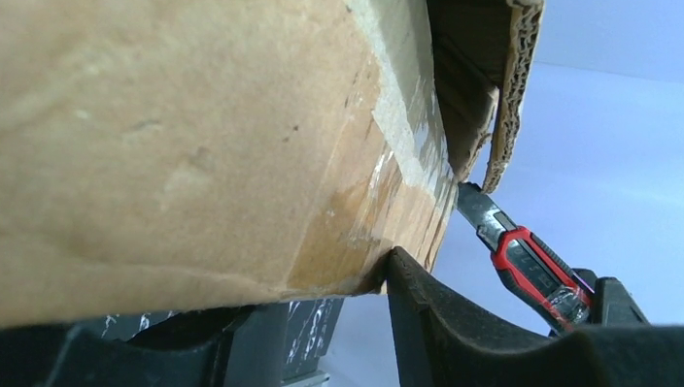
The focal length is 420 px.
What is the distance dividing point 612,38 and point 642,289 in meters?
0.45

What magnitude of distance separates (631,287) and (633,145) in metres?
0.27

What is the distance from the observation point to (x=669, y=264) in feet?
2.32

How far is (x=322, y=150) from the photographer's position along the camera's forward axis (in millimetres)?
78

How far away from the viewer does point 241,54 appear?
0.05 meters

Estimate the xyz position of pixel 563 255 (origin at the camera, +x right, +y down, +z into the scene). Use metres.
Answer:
(0.406, 0.114, 0.759)

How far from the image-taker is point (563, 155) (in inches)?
31.97

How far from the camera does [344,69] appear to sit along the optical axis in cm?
7.6

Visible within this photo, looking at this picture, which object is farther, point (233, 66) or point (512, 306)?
point (512, 306)

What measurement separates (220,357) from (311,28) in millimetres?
52

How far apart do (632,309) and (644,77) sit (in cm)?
78.3

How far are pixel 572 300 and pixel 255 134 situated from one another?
0.781ft

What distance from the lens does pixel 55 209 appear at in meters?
0.04

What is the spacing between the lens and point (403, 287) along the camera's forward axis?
104 mm

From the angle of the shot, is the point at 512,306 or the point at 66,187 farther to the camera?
the point at 512,306

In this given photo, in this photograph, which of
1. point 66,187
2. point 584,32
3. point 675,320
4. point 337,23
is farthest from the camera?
point 584,32

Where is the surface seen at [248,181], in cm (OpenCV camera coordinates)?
(-1.4, -0.2, 6.4)

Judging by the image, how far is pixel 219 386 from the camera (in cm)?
6.1

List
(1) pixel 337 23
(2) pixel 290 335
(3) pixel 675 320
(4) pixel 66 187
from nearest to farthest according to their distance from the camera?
(4) pixel 66 187, (1) pixel 337 23, (2) pixel 290 335, (3) pixel 675 320

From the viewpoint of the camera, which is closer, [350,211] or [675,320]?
[350,211]

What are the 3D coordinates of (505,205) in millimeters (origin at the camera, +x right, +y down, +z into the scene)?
(319, 23, 812)

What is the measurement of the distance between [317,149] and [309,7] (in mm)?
25

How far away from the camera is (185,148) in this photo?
0.168ft
